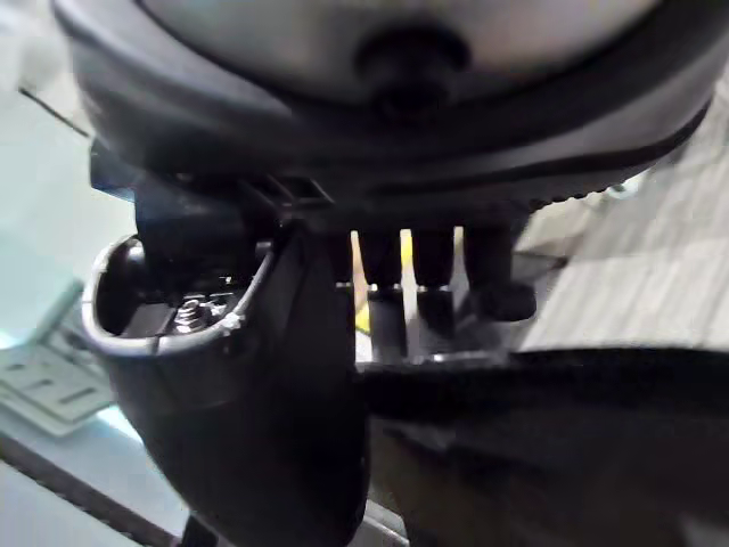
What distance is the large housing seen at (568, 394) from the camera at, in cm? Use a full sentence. The depth of the large housing seen at (568, 394) is 6.3 centimeters.
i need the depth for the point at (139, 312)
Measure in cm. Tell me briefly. The point at (139, 312) is at a depth of 6.6 centimeters.
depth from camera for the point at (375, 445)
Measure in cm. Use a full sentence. The distance between the lens and the point at (375, 445) is 9.7 centimeters.
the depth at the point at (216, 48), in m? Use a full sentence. In camera coordinates, the point at (216, 48) has a depth of 0.046 meters.
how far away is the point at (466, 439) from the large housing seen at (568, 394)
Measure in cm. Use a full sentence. Taking depth into account, the large housing seen at (568, 394) and the point at (466, 439) are 2.5 centimeters apart.
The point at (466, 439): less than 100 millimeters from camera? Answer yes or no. yes
